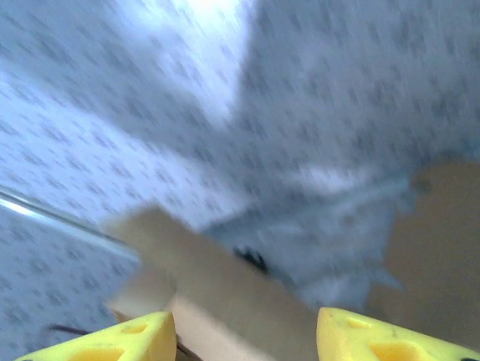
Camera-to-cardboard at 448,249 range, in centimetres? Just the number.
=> 44.0
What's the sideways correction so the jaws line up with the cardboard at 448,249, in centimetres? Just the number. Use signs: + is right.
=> 28.0
